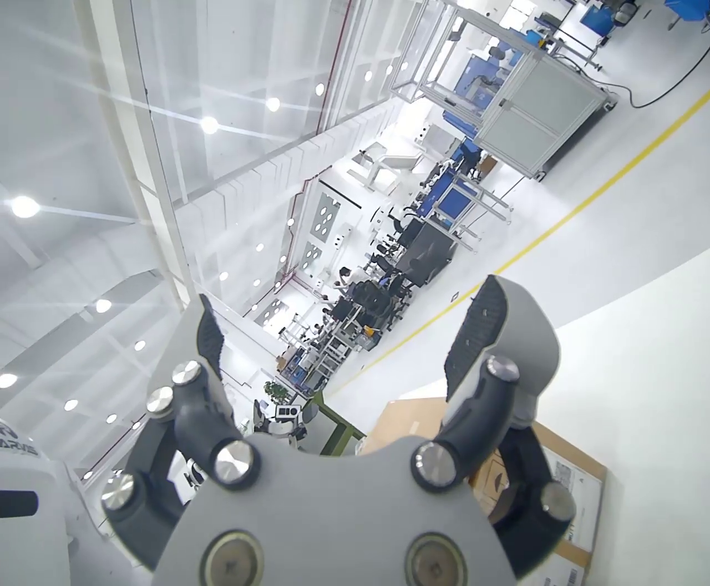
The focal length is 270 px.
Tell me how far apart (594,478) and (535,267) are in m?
2.080

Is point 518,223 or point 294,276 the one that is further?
point 294,276

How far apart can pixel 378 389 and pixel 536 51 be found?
3.793 metres

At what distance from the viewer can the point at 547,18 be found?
11.161ft

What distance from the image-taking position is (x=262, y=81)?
132.87 inches

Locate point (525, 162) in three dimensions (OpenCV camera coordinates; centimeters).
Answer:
(205.7, -132.9, 285.1)

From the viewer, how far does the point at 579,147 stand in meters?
2.410

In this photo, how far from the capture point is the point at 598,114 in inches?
94.25

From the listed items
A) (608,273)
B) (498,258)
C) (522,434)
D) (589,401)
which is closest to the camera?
(522,434)

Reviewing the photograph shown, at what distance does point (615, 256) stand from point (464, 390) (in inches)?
72.15

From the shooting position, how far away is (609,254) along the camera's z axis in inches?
51.62

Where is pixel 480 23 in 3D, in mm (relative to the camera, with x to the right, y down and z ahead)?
(1434, -2679, 2516)

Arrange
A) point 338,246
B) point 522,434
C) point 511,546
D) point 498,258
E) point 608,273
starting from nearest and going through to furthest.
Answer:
point 511,546 < point 522,434 < point 608,273 < point 498,258 < point 338,246

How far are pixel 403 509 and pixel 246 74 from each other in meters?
4.232

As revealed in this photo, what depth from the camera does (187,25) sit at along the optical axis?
238.5 centimetres

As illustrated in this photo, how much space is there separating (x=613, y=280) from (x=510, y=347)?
67.42 inches

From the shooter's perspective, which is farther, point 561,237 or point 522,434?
point 561,237

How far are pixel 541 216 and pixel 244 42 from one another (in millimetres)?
3684

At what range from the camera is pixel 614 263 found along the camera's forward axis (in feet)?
4.104

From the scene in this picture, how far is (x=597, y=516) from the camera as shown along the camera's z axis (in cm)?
23.2

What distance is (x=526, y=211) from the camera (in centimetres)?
271.7

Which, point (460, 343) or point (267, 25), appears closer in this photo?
point (460, 343)

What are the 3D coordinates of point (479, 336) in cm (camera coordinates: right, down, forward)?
(4.2, 1.7, 8.1)
